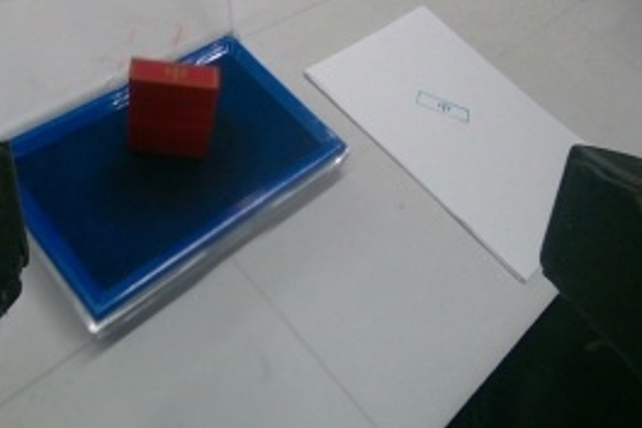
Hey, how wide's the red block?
~1.3 inches

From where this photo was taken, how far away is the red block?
~7.7 inches

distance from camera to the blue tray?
~8.1 inches

